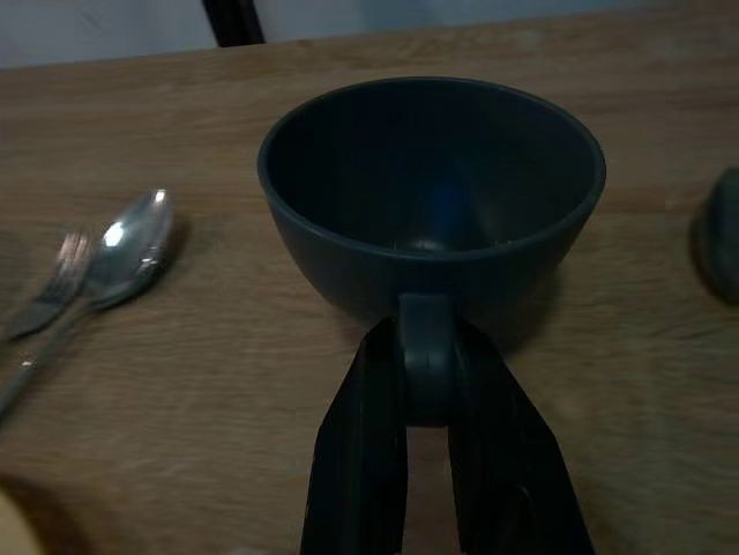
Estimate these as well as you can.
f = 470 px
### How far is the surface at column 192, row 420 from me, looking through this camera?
16.7 centimeters

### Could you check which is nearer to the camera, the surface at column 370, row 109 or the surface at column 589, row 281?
the surface at column 370, row 109

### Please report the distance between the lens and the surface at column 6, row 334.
20.0 centimeters

